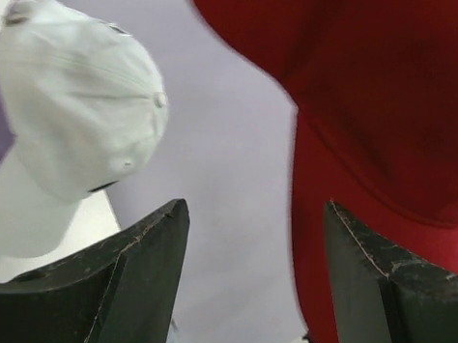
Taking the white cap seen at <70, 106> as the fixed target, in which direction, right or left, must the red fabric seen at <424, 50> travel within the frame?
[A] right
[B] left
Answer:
[B] left
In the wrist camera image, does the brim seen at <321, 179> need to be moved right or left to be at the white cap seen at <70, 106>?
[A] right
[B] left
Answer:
[B] left
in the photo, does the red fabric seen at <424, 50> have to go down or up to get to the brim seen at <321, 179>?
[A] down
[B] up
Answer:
[A] down
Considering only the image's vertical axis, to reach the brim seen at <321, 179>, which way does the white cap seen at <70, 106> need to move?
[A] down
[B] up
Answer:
[A] down
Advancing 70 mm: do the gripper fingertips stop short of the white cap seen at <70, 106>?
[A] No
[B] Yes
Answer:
[B] Yes
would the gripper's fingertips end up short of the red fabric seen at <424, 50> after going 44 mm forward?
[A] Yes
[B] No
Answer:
[B] No
